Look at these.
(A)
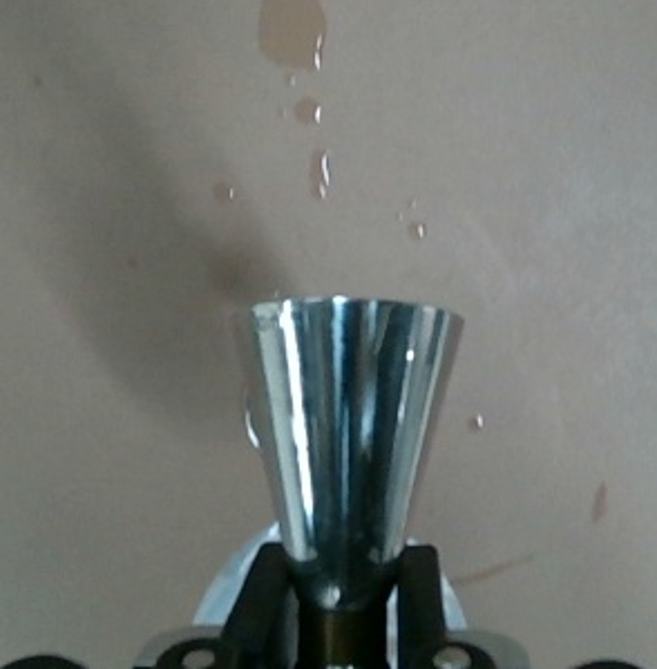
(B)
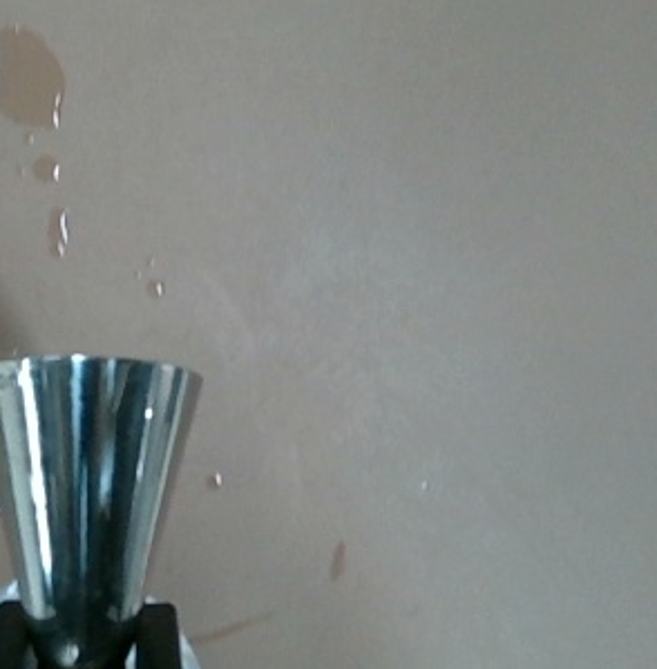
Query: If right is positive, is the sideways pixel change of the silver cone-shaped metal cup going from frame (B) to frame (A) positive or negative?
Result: Positive
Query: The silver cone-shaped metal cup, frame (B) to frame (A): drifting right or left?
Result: Right
